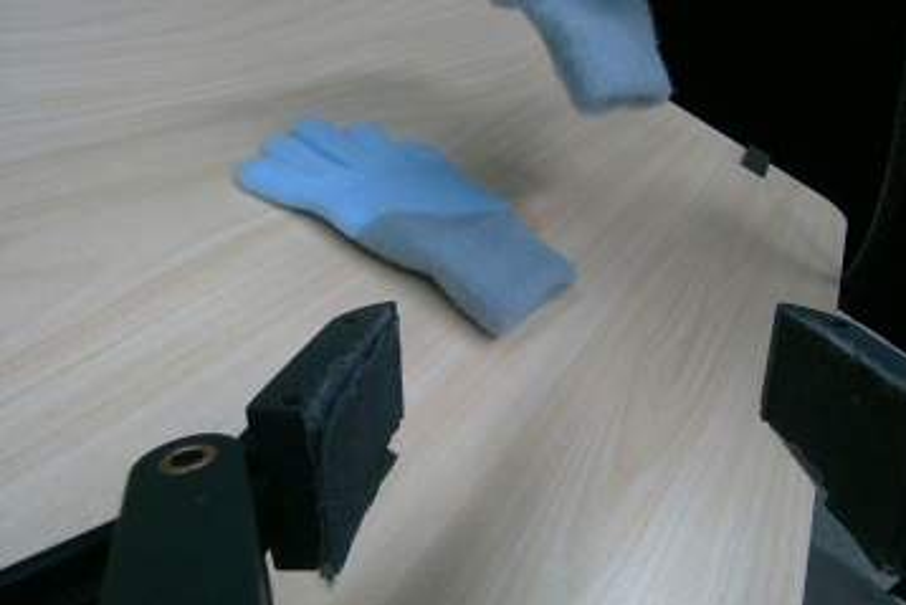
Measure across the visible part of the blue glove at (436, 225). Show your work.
True size ≈ 13.1 cm
Endpoints: (286, 137), (557, 296)
Size in pixels = sqrt((557 - 286)^2 + (296 - 137)^2) = 314 px
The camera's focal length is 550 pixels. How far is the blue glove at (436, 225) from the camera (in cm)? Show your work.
Distance from the camera = focal length * true size / size in pixels = 550 * 13.1 / 314 = 22.9 cm
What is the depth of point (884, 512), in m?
0.07
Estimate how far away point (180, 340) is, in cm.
15.9
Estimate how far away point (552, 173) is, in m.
0.30
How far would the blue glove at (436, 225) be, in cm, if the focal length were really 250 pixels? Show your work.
Distance from the camera = focal length * true size / size in pixels = 250 * 13.1 / 314 = 10.4 cm
